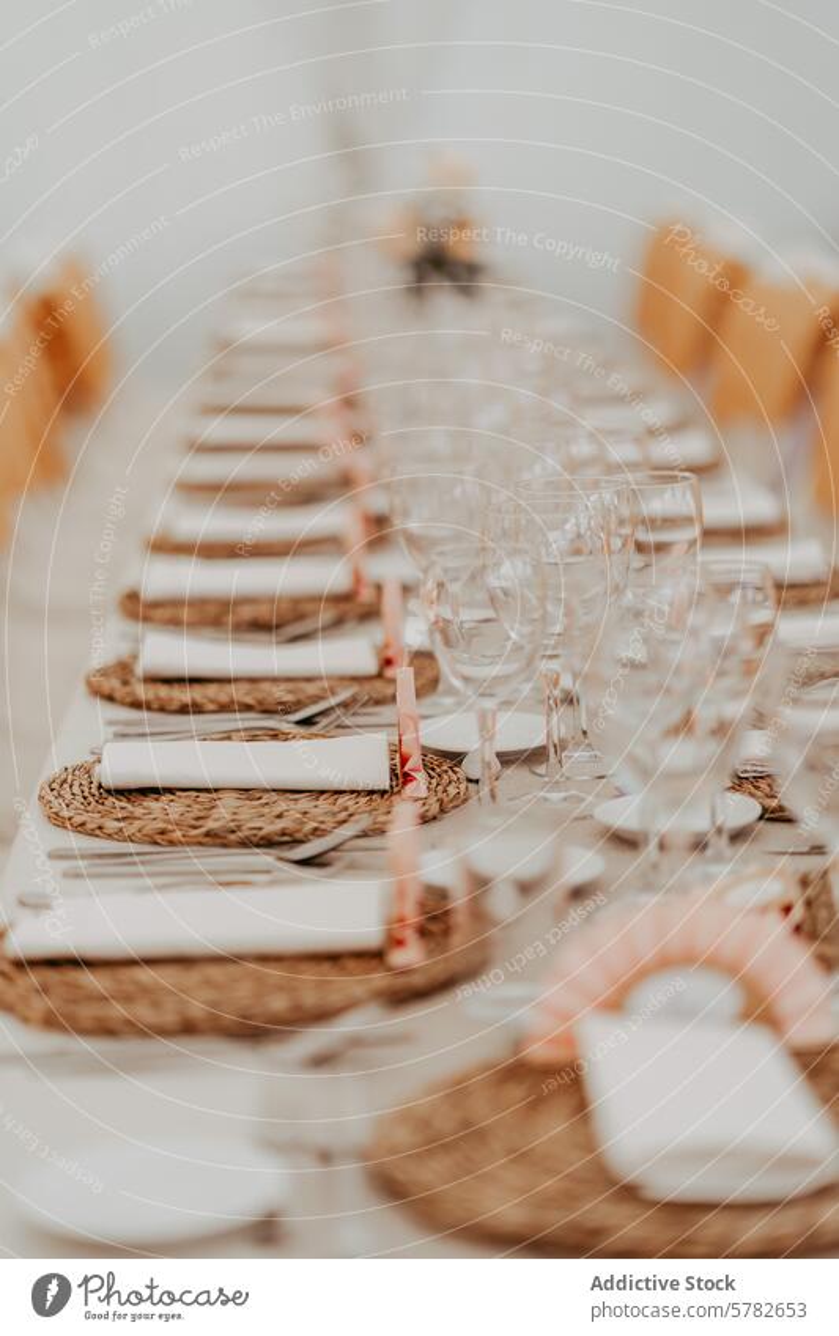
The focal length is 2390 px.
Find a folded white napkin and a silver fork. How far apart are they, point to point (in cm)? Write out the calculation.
Folded white napkin: at (251, 765), depth ~ 173.3 cm
Silver fork: at (211, 852), depth ~ 161.0 cm
Offset across the image ~ 5.6 cm
Depth offset = 173.3 - 161.0 = 12.3 cm
Total distance = sqrt(offset across the image**2 + depth offset**2) = sqrt(5.6**2 + 12.3**2) = 13.5 cm
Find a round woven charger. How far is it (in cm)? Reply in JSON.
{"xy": [233, 808], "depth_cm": 167.0}
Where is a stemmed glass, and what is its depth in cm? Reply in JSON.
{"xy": [739, 672], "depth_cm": 161.4}
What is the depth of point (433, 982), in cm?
144.2
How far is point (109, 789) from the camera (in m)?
1.706
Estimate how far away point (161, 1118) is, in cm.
138.6
